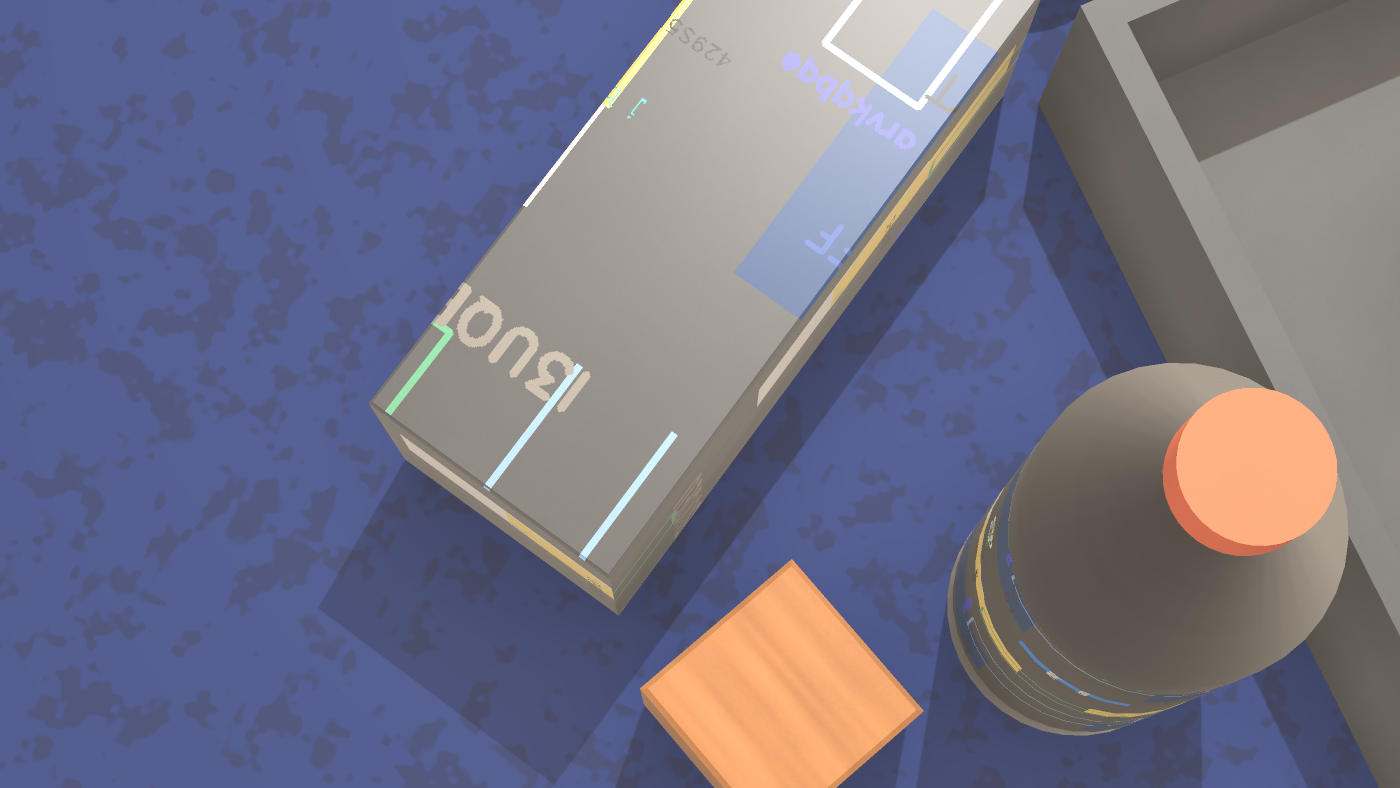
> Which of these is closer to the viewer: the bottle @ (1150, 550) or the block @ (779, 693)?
bottle
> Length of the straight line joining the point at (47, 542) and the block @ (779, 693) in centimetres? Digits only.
21.2
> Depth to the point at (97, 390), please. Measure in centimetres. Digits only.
65.4
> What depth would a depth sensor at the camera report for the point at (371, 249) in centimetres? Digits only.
66.3
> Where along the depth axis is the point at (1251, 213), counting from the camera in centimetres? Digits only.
66.3
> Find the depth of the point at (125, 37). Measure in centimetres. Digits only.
67.7
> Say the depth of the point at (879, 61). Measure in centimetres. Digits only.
59.6
